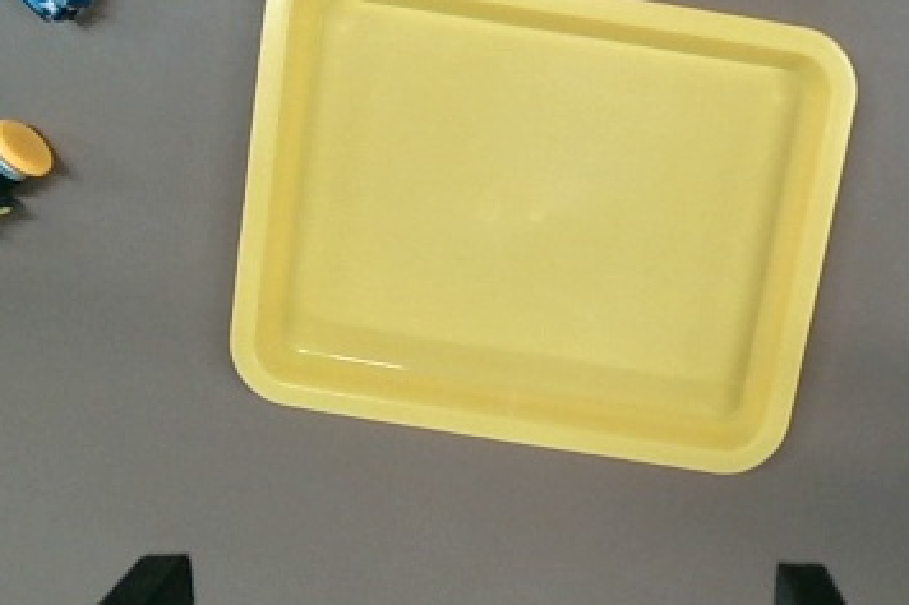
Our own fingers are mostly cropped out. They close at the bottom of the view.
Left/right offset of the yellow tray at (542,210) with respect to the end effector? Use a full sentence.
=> For the fingers to line up with the yellow tray, the hand should shift 0.4 centimeters to the right.
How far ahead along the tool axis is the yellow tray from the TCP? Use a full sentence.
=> Along where the gripper points, the separation between its tips and the yellow tray is 43.5 centimeters.
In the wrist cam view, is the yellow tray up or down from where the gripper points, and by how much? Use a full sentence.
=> Looking through the wrist camera, the vertical separation between the gripper's forward line and the yellow tray is 1.7 centimeters up.
